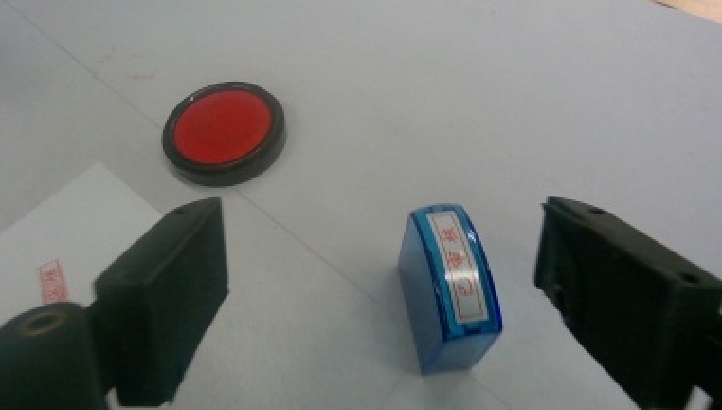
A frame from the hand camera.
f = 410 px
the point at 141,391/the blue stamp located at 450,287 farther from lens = the blue stamp located at 450,287
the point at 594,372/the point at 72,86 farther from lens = the point at 72,86
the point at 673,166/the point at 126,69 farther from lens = the point at 126,69
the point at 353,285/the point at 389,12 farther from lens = the point at 389,12
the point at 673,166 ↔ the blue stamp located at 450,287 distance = 17.3 centimetres
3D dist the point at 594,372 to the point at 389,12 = 26.0 centimetres
